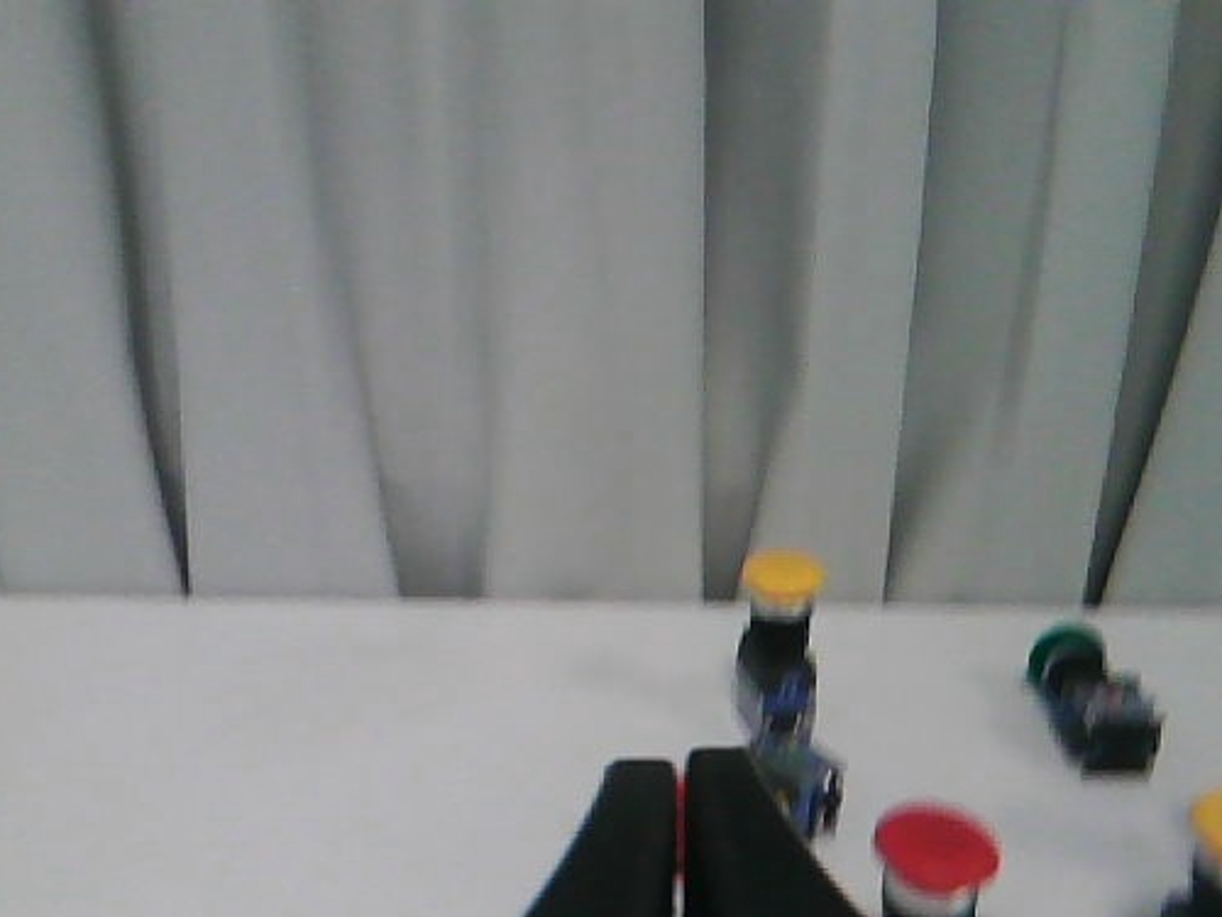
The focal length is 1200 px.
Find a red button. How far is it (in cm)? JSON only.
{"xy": [932, 844], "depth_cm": 35.9}
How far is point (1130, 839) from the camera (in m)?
0.497
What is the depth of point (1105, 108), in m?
0.571
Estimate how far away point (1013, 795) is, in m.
0.524
